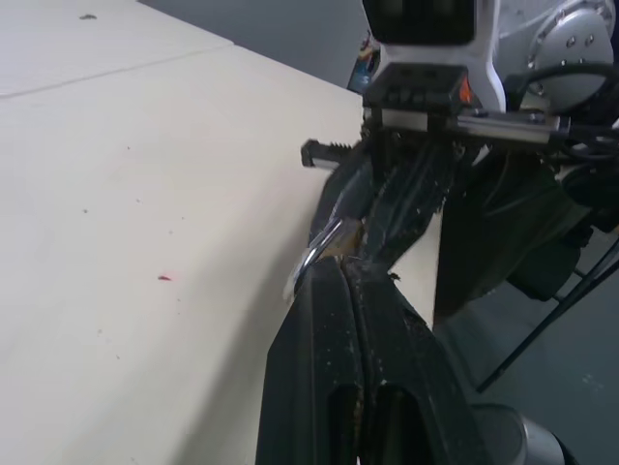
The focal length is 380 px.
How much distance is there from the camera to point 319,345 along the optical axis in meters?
0.063

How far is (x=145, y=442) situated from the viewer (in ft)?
0.501

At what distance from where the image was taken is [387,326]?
6.7 cm

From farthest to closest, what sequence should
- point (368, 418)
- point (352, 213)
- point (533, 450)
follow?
point (533, 450)
point (352, 213)
point (368, 418)

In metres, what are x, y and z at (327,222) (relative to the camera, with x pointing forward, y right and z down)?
(0.121, 0.007, -0.002)

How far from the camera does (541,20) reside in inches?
7.78

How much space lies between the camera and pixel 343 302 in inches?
2.83

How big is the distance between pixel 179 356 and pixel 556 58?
25.3cm

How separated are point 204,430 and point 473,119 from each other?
6.53 inches

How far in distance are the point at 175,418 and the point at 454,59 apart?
0.186 metres

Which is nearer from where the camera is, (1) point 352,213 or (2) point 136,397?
(1) point 352,213

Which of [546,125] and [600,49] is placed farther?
[600,49]

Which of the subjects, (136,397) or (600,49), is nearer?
(136,397)

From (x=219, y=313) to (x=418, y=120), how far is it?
141mm

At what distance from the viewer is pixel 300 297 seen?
0.253ft

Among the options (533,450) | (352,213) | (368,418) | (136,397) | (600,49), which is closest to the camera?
(368,418)

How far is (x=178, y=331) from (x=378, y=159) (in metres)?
0.130

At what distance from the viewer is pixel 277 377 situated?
2.53 inches

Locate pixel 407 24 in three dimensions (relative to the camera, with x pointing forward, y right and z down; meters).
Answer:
(0.132, 0.035, -0.071)

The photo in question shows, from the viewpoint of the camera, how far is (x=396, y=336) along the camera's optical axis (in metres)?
0.065

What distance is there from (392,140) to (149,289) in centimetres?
14.8

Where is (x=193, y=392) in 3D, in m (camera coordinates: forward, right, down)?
(0.174, -0.051, 0.075)

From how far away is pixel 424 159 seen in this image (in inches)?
5.75
